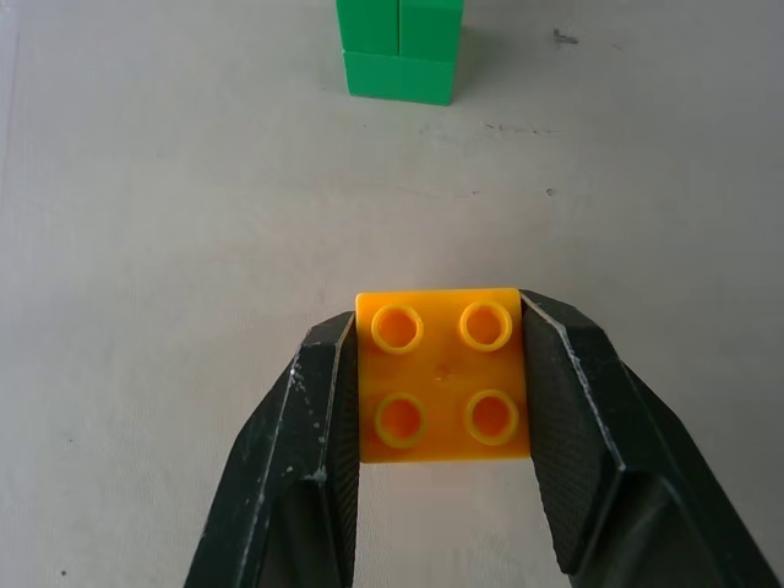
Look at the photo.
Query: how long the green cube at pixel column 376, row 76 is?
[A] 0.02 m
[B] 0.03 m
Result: B
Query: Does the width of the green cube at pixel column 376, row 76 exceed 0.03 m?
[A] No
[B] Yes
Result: A
